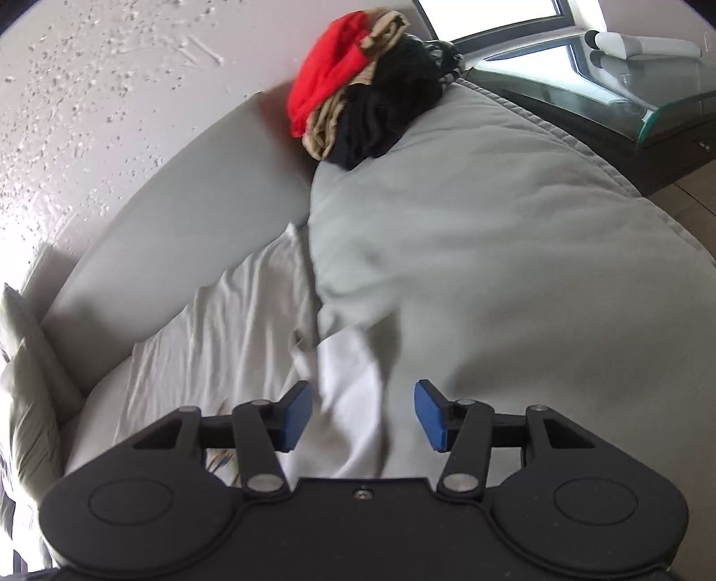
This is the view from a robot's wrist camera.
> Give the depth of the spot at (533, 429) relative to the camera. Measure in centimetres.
The depth is 7.6 cm.
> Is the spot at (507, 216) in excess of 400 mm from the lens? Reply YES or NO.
NO
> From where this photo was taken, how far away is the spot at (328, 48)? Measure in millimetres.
Estimated at 333 mm.
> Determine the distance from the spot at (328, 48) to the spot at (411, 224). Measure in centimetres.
I get 29.2 cm.
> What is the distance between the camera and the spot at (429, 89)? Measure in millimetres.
The depth is 332 mm.
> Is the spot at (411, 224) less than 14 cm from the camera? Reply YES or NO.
NO
